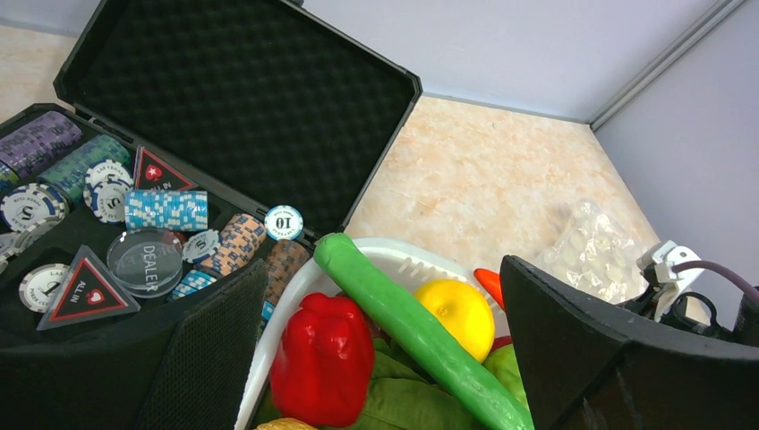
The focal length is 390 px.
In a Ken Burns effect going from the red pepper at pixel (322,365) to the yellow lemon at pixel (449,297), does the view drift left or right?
right
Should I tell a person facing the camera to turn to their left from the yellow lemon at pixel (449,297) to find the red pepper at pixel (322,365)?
no
